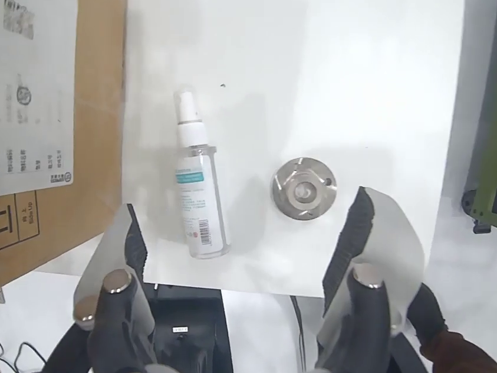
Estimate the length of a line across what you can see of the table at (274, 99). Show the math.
True size ~ 28.4 cm
Edges: (127, 99), (454, 99)
Size in the image = 454 - 127 = 327 px
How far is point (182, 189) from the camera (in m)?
0.239
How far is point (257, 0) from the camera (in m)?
0.226
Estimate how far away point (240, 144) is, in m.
0.257
